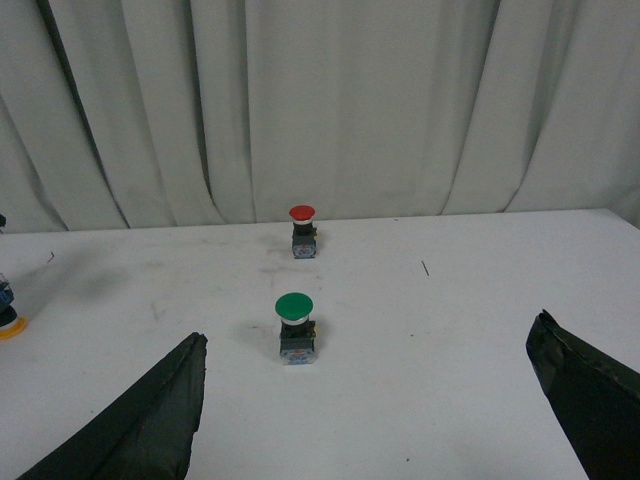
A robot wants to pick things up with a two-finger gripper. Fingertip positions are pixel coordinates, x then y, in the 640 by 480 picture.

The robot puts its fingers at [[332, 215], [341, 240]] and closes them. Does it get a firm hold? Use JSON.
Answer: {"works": false, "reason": "misses"}

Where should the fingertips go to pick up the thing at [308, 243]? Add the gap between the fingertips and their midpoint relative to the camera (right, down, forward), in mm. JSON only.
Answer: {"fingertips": [[284, 229], [322, 228]], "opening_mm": 56, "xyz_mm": [-26, -23, 596]}

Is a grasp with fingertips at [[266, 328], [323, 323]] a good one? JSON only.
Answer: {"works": true}

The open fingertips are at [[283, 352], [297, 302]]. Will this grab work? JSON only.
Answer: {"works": true}

